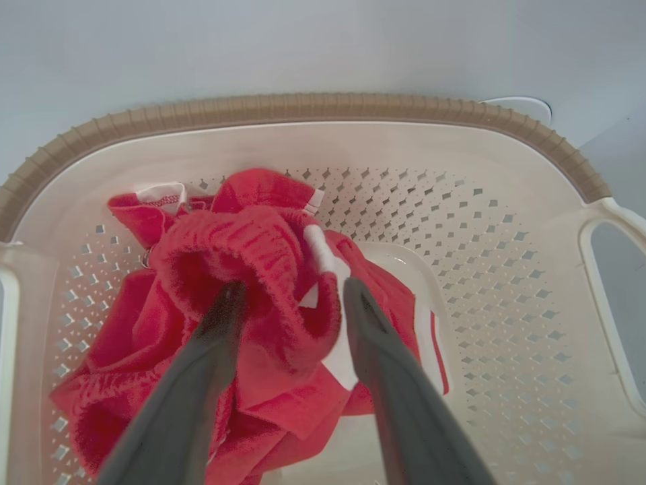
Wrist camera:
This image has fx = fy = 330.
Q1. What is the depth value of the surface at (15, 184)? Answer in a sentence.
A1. From the lens, the surface at (15, 184) is about 0.132 m away.

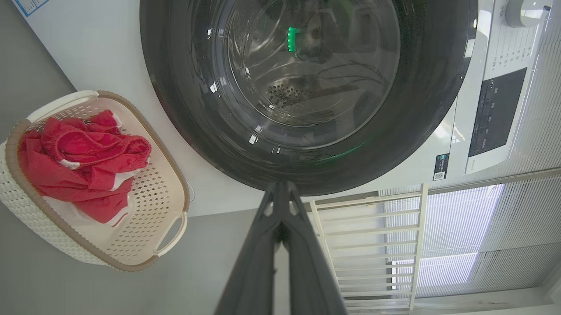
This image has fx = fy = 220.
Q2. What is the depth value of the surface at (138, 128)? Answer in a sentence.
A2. From the lens, the surface at (138, 128) is about 0.416 m away.

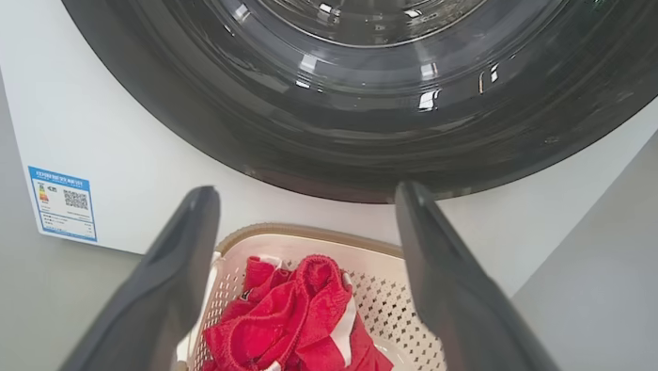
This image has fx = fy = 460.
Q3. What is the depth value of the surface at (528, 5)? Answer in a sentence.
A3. From the lens, the surface at (528, 5) is about 0.335 m away.

